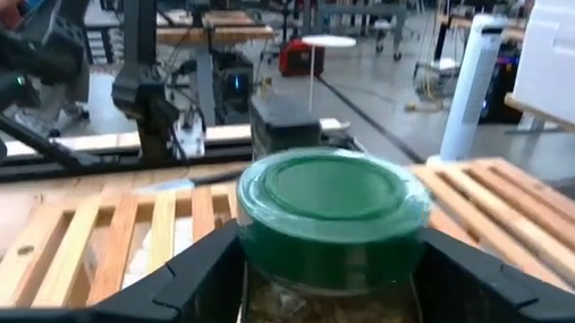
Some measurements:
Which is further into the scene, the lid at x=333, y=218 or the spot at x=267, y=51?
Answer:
Probably the spot at x=267, y=51.
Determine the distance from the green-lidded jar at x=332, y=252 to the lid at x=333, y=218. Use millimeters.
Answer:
Roughly 8 millimeters.
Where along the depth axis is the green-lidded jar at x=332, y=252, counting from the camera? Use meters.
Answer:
0.074 meters.
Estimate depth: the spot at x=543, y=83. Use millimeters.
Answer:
Roughly 1013 millimeters.
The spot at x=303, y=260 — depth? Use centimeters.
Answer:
That's 7.6 centimeters.
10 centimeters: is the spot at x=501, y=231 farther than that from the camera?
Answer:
Yes.
